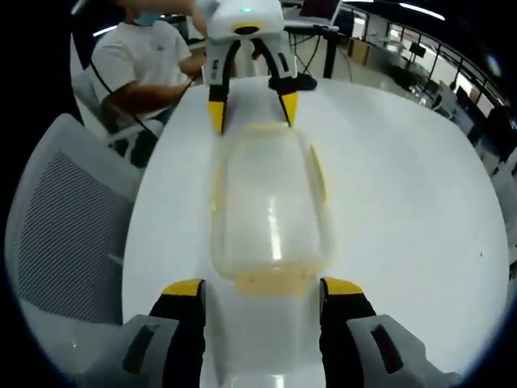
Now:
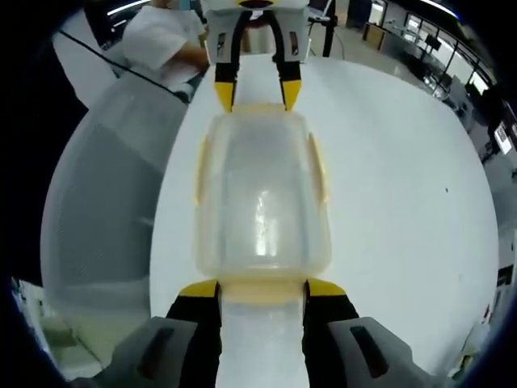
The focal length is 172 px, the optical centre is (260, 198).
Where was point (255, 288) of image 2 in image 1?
moved
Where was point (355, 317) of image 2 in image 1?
on the gripper
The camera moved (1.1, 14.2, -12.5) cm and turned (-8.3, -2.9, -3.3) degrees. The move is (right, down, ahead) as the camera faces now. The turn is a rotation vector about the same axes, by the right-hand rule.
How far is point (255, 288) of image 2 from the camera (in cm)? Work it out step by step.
Same point in image 1: it moved, so can't triangulate
Estimated depth ≈ 10.6 cm
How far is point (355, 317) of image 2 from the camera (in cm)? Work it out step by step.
Same point in image 1: it moves with the camera, so can't triangulate
Estimated depth ≈ 5.8 cm
